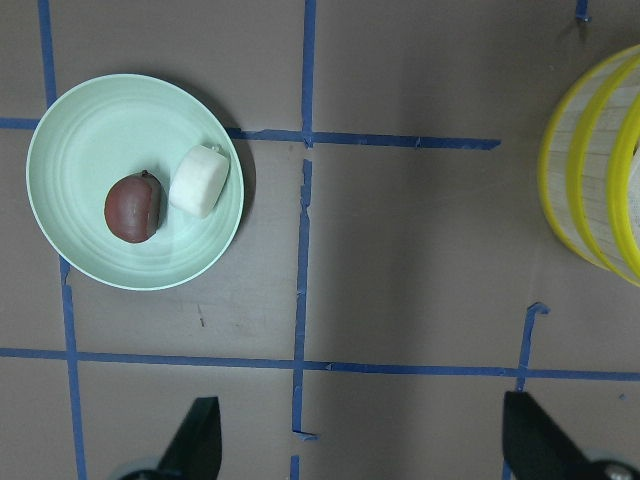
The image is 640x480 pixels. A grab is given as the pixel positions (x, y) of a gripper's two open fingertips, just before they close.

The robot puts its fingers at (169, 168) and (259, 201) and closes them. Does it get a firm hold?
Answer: Yes

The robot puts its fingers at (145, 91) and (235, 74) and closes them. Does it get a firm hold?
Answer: No

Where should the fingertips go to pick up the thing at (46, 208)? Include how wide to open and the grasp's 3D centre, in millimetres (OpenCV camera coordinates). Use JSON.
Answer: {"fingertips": [[168, 179], [249, 230]], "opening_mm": 89, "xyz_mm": [-109, -32, 438]}

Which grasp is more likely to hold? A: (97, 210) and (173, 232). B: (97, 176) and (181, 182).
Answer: A

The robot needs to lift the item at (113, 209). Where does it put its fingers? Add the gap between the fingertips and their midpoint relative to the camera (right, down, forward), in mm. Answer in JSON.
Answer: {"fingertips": [[103, 201], [171, 206]], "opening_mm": 64, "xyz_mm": [-176, -34, 436]}

